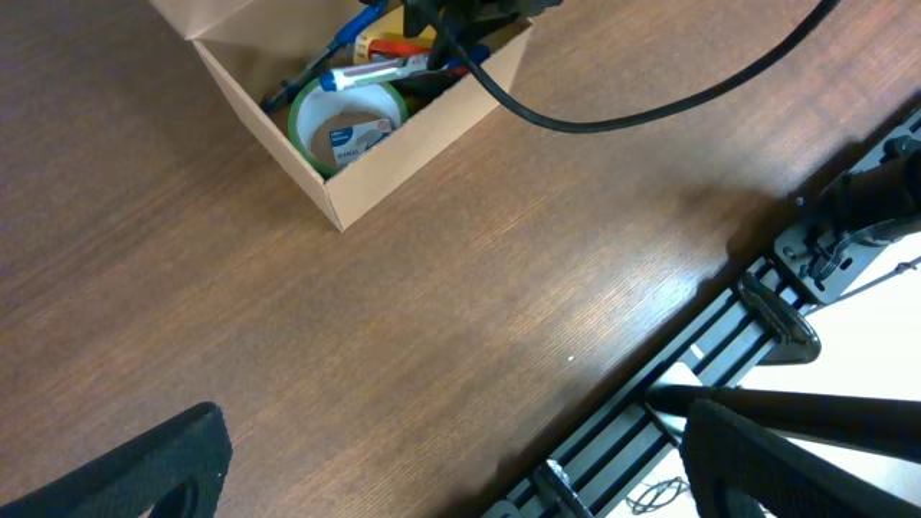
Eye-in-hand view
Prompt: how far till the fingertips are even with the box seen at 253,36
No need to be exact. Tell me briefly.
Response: 0.30 metres.

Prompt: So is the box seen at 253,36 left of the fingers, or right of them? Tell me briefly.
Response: My answer: left.

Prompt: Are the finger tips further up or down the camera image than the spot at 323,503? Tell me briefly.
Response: The finger tips are further up in the camera image.

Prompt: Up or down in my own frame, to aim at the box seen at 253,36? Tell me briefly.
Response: That's a move up.

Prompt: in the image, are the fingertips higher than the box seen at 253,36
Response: No.

